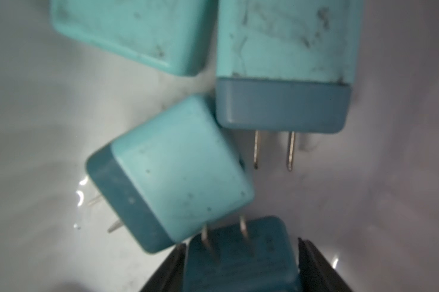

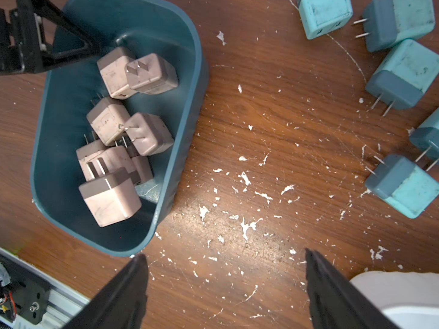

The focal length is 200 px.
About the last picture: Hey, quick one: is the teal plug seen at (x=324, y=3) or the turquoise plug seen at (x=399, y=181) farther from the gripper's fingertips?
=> The teal plug
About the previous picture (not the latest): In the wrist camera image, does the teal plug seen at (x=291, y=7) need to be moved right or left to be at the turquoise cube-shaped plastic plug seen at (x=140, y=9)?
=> Left
